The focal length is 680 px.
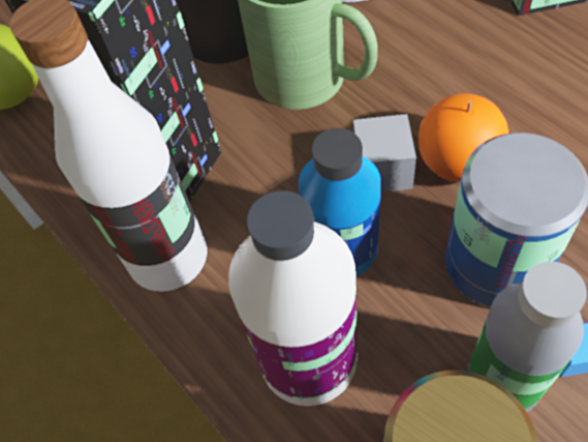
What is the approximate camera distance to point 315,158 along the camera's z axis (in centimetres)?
39.9

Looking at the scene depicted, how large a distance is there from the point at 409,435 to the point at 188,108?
276mm

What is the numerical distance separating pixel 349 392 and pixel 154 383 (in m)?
0.756

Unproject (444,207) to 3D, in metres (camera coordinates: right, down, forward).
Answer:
(0.116, -0.010, 0.515)

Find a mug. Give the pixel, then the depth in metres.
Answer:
(298,32), 0.504 metres

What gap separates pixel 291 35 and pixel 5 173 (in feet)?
0.863

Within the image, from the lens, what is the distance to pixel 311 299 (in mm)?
330

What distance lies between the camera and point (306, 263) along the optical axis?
32.1 cm

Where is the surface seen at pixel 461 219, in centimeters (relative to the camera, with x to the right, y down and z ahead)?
(10.4, -0.1, 41.7)

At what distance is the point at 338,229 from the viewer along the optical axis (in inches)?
16.99

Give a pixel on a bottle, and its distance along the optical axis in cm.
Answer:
(344,194), 41.2 cm

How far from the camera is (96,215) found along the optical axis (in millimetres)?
418

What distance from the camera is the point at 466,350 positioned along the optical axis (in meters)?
0.456

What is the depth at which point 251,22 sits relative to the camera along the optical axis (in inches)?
20.15

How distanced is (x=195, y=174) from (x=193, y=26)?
0.453 ft

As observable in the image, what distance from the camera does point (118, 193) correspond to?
15.39 inches
